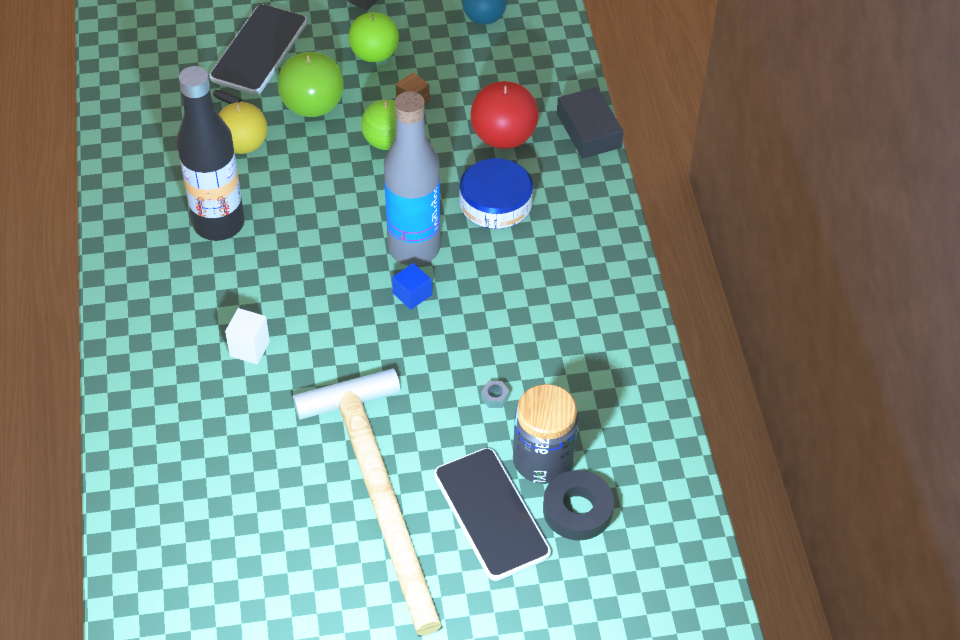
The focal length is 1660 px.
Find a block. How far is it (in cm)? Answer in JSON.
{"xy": [247, 336], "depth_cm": 175.1}
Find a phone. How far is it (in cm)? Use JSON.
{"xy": [492, 514], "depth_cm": 166.7}
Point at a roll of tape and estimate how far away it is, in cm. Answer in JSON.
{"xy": [573, 521], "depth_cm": 165.1}
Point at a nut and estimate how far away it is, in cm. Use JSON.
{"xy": [495, 400], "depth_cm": 174.4}
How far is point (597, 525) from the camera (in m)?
1.65
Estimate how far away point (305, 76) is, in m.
1.95
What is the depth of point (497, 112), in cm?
192.5
